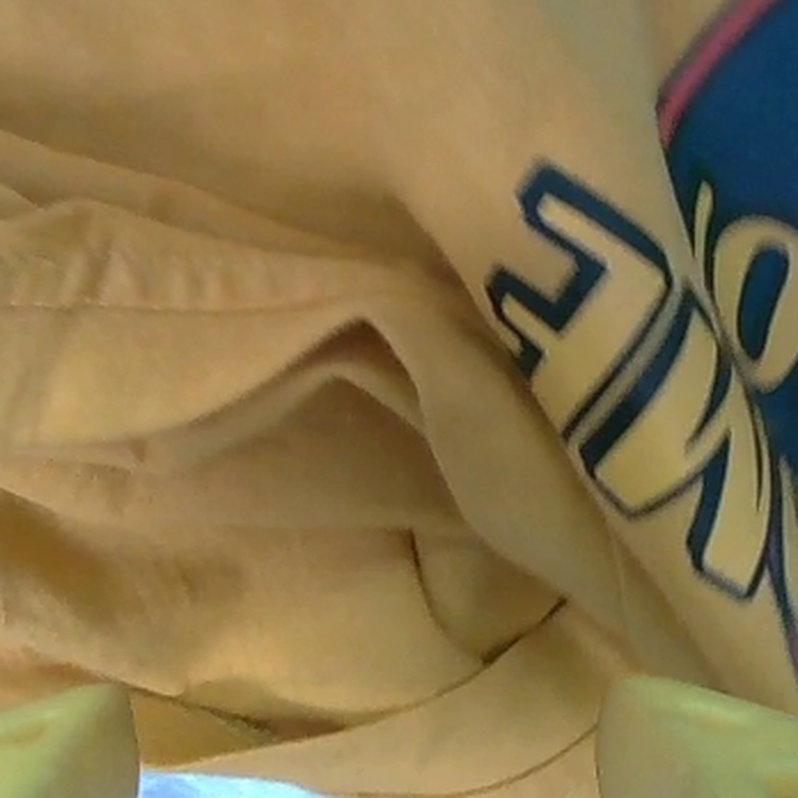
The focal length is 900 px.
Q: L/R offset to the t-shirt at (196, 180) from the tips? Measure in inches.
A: 0.9 inches left
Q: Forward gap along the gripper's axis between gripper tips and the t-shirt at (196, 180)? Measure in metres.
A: around 0.053 metres
